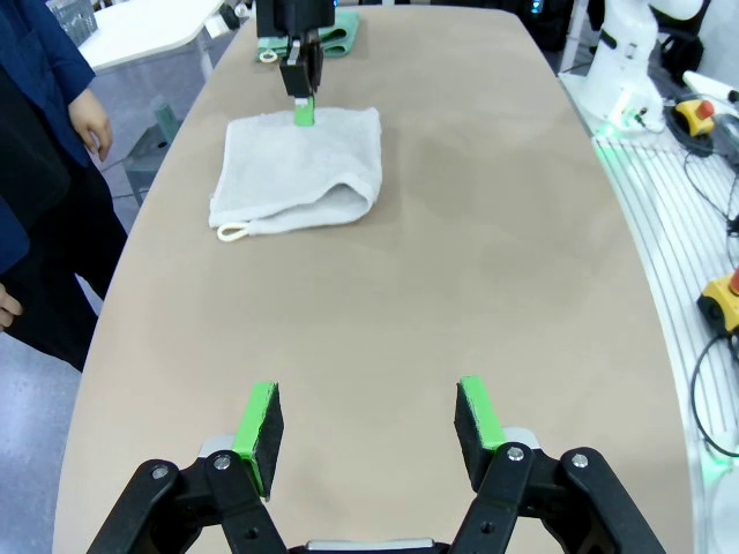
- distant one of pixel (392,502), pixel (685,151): Pixel (685,151)
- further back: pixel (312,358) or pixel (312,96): Pixel (312,96)
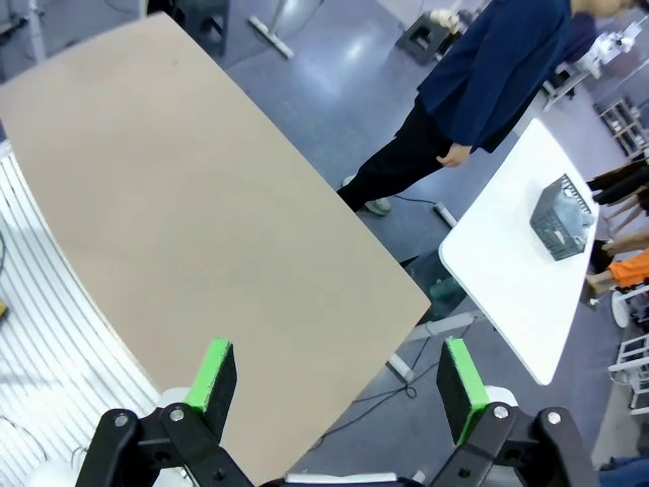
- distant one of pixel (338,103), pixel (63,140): Pixel (338,103)
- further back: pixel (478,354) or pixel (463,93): Pixel (478,354)
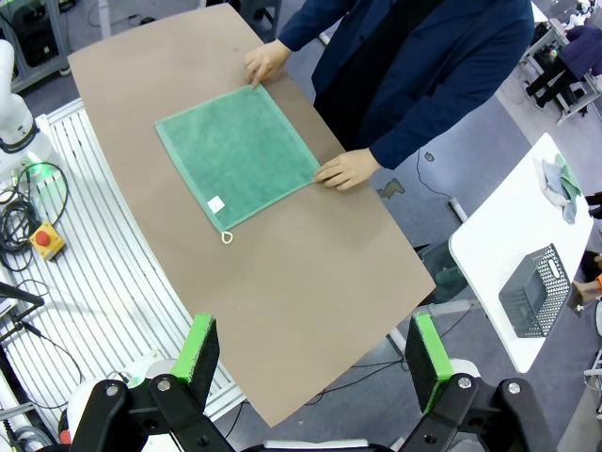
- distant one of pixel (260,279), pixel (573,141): Pixel (573,141)
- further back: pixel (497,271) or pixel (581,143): Pixel (581,143)
